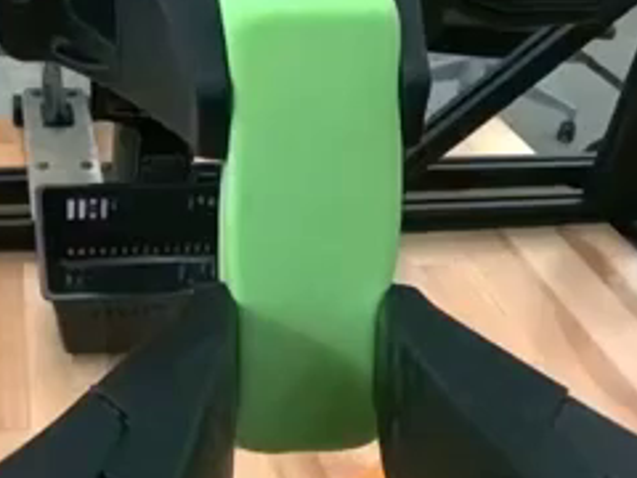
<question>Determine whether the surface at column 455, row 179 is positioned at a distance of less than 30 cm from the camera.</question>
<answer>No.</answer>
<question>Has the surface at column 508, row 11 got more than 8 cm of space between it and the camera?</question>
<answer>Yes.</answer>
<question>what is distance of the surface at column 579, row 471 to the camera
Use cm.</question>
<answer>Roughly 6.6 cm.</answer>
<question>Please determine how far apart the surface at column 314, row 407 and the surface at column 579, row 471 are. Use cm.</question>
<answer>Roughly 4.4 cm.</answer>
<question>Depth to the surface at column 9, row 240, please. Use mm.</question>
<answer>Roughly 537 mm.</answer>
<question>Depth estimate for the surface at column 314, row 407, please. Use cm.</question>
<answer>Roughly 10.5 cm.</answer>
